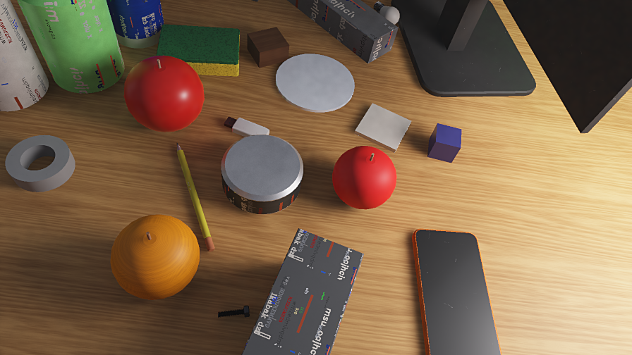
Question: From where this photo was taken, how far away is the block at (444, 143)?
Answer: approx. 529 mm

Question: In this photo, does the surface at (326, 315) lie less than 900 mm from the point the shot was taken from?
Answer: yes

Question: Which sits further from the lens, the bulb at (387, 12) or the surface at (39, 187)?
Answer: the bulb at (387, 12)

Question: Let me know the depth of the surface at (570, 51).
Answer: approx. 456 mm

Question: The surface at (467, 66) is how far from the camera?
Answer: approx. 642 mm

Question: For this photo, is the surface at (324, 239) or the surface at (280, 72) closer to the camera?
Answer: the surface at (324, 239)

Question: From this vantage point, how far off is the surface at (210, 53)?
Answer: approx. 568 mm

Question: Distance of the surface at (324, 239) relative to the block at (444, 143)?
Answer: approx. 217 mm

